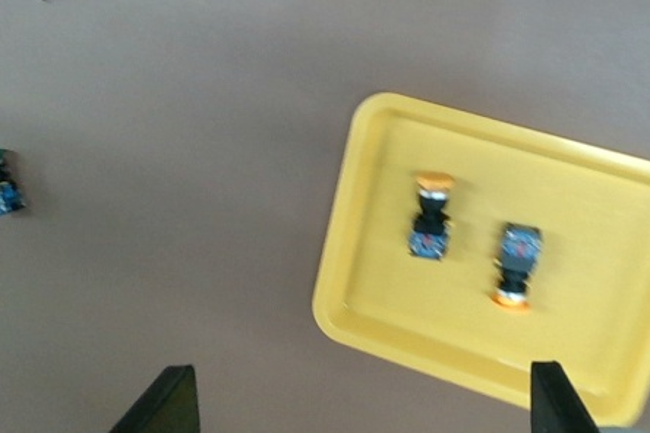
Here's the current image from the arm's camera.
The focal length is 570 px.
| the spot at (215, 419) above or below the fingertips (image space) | below |
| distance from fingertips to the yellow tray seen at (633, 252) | 17 inches |
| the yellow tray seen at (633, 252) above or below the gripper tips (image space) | above |
